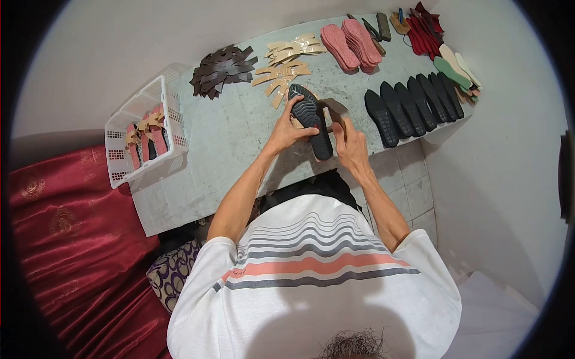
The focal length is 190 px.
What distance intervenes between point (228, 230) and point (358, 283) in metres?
0.28

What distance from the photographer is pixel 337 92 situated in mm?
656

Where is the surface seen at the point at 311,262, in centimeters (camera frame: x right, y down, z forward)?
(2.4, 10.8, 21.6)

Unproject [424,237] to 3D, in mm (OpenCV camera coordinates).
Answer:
(259, 118, 278)

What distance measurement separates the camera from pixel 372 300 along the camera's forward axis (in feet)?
0.50

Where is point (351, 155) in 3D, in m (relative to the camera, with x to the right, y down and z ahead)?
(0.134, -0.050, 0.401)

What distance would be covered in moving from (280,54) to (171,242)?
1.44 meters

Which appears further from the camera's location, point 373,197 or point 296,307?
point 373,197

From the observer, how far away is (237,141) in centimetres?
67.9

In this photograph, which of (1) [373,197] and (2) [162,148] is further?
(2) [162,148]

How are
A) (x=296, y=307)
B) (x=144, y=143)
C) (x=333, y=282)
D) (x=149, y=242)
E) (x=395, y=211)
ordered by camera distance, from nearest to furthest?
(x=296, y=307) < (x=333, y=282) < (x=395, y=211) < (x=144, y=143) < (x=149, y=242)

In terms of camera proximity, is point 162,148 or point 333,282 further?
point 162,148

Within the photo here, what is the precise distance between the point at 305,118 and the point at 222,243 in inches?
14.55

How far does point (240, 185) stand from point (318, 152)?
0.794 ft

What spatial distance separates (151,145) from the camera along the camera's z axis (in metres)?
0.67

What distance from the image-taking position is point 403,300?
0.15m

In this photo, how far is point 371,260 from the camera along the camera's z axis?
0.22 metres

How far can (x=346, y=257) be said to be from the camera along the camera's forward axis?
0.22m

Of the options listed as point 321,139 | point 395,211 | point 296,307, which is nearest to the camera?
point 296,307

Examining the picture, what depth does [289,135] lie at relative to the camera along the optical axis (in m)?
0.46

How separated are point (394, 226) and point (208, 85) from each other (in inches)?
31.66

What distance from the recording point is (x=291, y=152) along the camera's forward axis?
2.207 ft

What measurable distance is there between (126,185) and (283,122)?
2.981ft
